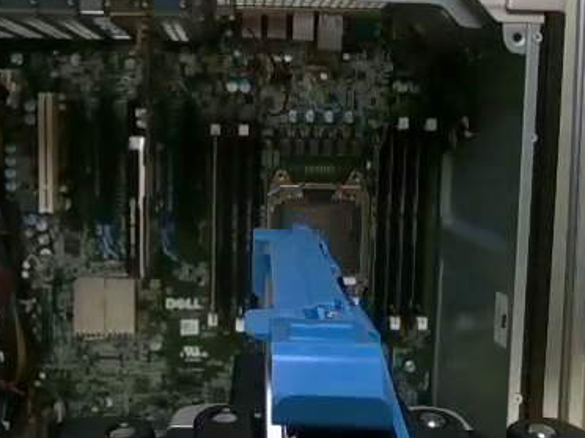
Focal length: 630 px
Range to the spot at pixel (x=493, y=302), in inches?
Its depth is about 16 in.
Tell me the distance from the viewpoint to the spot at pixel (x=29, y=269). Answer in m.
I'd say 0.46 m.
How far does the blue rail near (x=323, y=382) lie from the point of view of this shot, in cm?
Estimated at 11 cm.
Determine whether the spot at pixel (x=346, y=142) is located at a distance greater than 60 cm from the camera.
No
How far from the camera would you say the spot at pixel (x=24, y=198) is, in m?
Around 0.45 m.
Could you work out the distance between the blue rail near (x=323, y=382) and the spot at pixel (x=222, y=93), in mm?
roughly 371 mm
